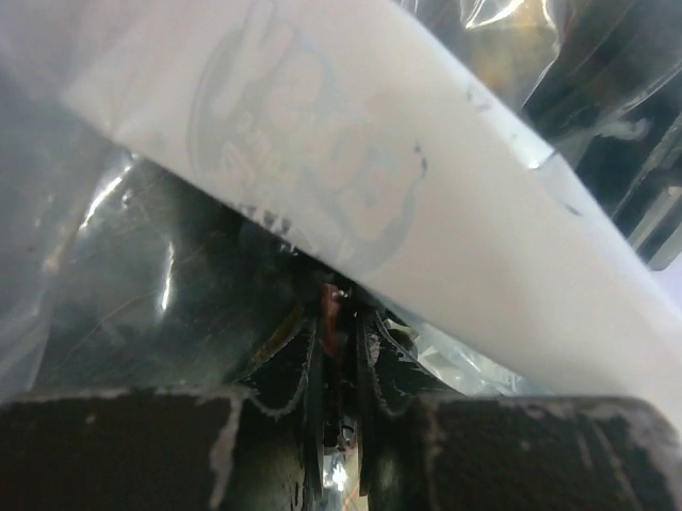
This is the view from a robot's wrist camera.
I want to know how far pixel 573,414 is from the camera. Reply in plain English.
The distance between the lens and pixel 573,414 is 1.3 inches.

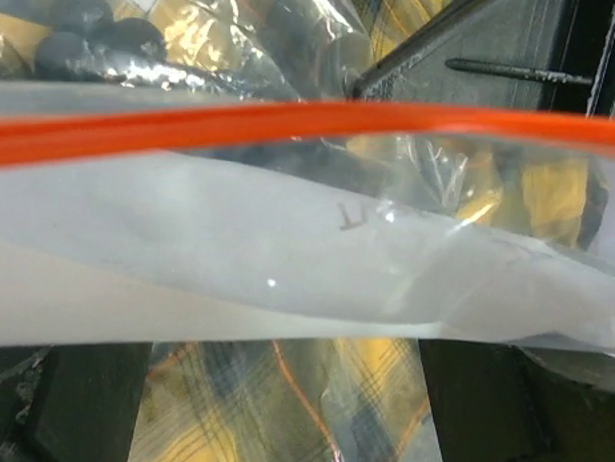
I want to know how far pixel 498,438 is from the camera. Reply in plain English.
The distance between the lens and pixel 498,438 is 3.6 inches.

